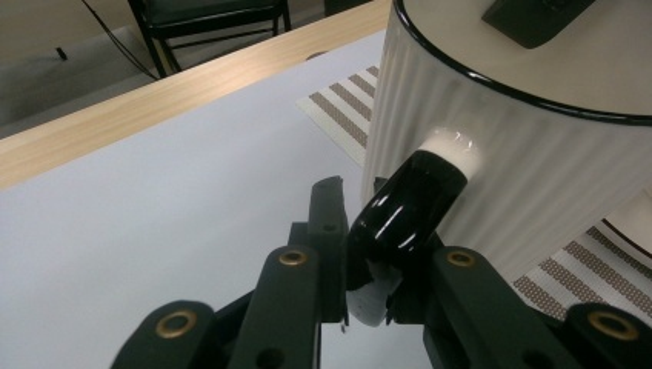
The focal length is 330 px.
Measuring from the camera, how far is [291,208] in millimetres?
236

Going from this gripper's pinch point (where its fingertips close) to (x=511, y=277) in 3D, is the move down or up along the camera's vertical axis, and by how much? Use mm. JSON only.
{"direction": "down", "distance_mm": 28}

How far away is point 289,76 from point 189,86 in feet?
0.370

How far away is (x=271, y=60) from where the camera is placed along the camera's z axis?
38.1cm

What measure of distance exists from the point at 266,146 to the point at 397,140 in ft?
0.635

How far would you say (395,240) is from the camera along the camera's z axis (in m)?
0.069

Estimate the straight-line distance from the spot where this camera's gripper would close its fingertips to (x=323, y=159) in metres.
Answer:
0.151

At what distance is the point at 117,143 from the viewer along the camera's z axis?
28.0 cm

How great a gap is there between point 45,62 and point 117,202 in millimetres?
1879

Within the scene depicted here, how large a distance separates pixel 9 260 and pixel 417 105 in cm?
27.5

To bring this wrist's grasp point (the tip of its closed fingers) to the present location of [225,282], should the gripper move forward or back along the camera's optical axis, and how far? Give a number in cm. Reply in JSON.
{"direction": "forward", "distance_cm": 9.1}

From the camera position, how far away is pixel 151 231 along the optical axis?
22.7 cm

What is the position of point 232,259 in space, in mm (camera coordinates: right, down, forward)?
(-60, 48, 214)

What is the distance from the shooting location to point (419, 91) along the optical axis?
0.247 ft

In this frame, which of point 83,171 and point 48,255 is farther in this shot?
point 83,171

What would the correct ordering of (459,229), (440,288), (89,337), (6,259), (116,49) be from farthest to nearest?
(116,49) → (6,259) → (89,337) → (459,229) → (440,288)

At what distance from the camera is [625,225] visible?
21.1 centimetres

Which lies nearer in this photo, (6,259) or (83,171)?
(6,259)

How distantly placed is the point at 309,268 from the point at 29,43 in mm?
1706

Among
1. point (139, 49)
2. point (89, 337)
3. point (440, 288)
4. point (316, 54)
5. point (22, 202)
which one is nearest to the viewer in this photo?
point (440, 288)

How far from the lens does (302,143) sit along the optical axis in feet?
0.897

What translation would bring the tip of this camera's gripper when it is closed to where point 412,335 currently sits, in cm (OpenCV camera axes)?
(3.8, 7.6, 7.0)

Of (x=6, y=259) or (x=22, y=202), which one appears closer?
(x=6, y=259)

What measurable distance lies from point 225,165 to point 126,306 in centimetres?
11.6

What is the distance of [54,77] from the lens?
150.4 centimetres

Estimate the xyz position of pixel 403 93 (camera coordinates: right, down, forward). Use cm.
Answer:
(1.9, -2.2, 8.0)

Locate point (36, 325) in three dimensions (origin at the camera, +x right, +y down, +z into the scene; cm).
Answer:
(-16.8, 8.1, 19.2)
